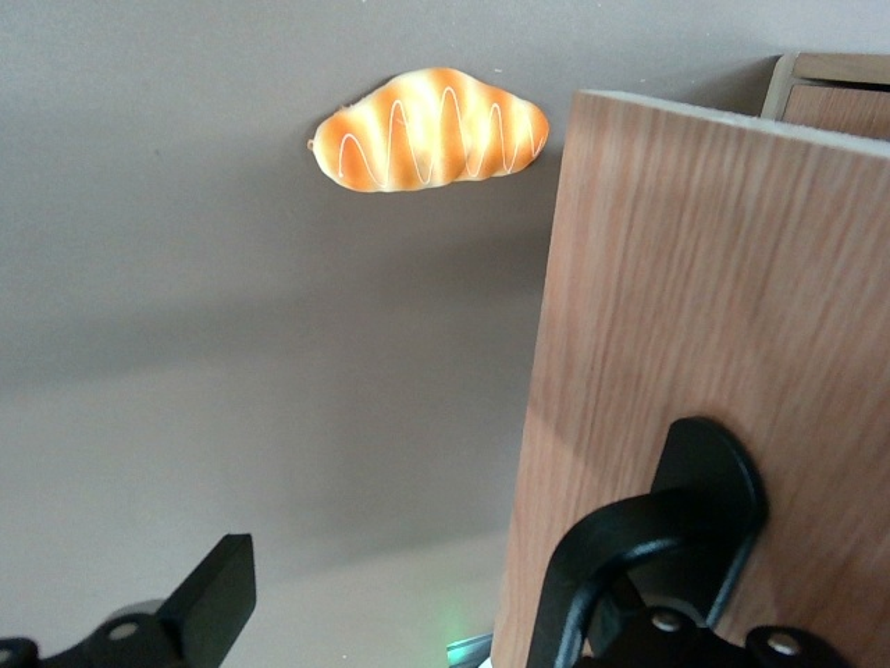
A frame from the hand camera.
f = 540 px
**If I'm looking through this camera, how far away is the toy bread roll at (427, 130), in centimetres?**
28.4 centimetres

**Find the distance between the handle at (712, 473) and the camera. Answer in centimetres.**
12.9 centimetres

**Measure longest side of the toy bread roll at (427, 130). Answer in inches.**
5.3 inches

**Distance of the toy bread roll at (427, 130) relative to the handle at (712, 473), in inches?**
8.8 inches

